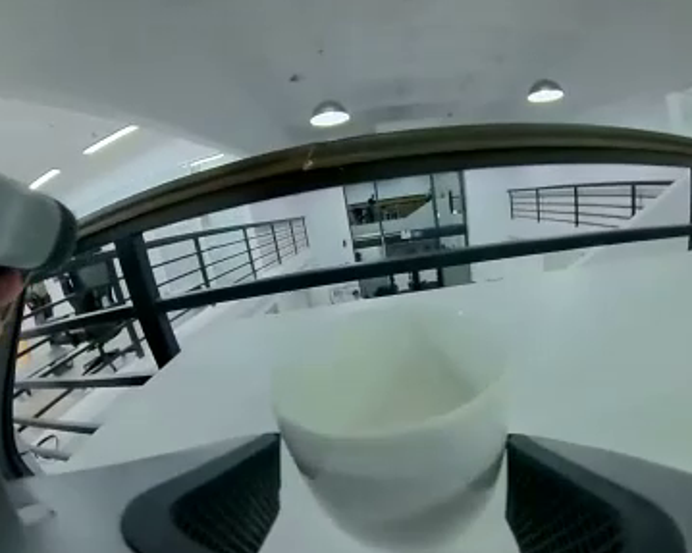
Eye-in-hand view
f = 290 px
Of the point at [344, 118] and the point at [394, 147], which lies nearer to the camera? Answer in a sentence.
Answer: The closer one is the point at [394, 147].
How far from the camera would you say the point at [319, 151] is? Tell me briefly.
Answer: Depth: 50.1 cm.
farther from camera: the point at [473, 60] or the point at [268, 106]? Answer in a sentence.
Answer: It would be the point at [268, 106].
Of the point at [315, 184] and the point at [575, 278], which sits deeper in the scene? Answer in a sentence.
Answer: The point at [315, 184] is farther.
